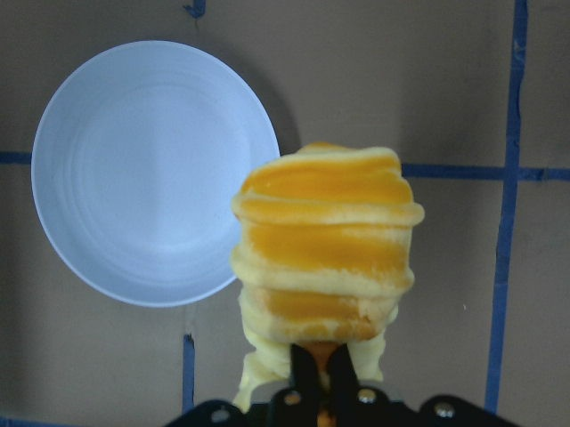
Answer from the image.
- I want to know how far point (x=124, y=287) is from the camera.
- Approximately 0.333 m
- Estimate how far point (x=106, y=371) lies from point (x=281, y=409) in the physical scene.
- Approximately 0.310 m
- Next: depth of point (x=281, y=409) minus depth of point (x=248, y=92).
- Approximately -0.197 m
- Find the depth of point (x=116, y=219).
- Approximately 0.345 m
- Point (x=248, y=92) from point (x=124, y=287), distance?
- Approximately 0.185 m
